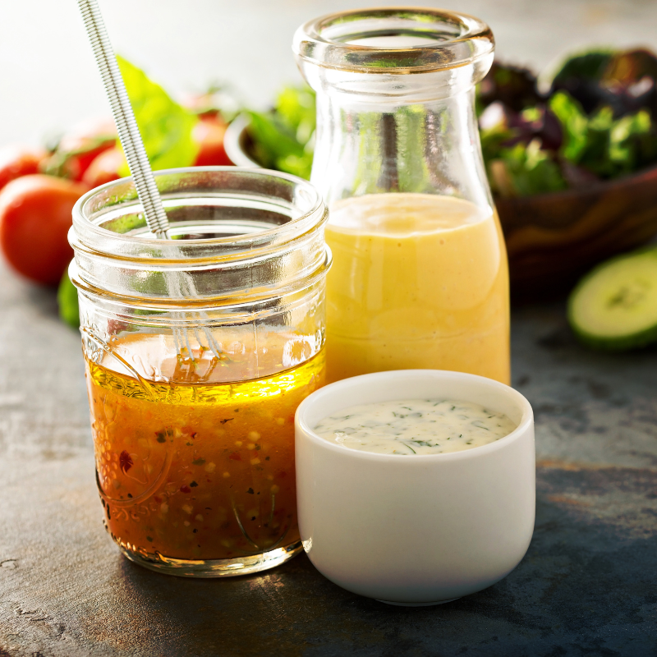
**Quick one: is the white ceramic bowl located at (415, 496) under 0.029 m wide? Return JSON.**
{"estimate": false}

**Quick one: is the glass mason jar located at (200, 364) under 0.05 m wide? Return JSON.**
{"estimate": false}

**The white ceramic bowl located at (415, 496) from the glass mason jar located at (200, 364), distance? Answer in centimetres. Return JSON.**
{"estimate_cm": 6.8}

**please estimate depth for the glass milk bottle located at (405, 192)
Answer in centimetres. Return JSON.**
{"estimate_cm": 40.6}

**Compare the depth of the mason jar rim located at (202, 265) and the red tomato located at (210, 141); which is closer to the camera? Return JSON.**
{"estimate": "mason jar rim"}

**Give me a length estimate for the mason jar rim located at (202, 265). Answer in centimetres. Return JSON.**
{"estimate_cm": 6.6}

